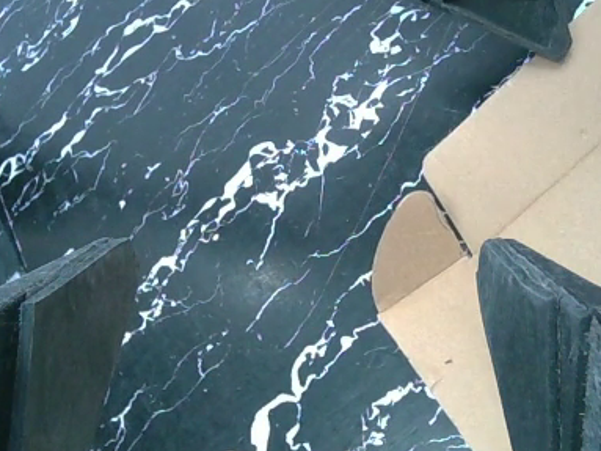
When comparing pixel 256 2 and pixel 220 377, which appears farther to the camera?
pixel 256 2

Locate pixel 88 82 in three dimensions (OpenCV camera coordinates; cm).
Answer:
(-18.9, -12.8, 55.3)

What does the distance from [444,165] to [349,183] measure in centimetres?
7.1

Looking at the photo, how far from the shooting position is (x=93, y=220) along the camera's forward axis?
19.11 inches

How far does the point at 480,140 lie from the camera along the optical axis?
1.083ft

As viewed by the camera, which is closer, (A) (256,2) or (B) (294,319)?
(B) (294,319)

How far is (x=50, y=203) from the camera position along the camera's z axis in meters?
0.518

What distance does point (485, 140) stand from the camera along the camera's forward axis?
1.081 ft

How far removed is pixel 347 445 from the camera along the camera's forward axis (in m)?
0.331

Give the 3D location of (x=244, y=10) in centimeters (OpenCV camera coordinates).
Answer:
(-4.5, -17.3, 48.9)

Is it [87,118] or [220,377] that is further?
[87,118]

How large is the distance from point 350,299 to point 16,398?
0.270m

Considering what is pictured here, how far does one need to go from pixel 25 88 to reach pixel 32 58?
1.41 inches

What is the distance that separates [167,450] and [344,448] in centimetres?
11.7

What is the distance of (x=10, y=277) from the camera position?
51.2 centimetres

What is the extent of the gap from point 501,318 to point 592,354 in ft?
0.142

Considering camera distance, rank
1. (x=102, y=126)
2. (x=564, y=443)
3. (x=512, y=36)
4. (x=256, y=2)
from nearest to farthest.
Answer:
1. (x=564, y=443)
2. (x=512, y=36)
3. (x=256, y=2)
4. (x=102, y=126)

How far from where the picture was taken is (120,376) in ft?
1.378

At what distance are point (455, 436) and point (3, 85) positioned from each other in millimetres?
542

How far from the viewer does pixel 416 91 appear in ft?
1.262

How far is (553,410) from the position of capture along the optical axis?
104 millimetres

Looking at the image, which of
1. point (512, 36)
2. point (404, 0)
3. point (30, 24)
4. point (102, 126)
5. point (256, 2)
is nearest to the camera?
point (512, 36)

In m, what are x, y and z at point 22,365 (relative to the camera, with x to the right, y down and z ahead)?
(-0.043, 0.022, 0.100)
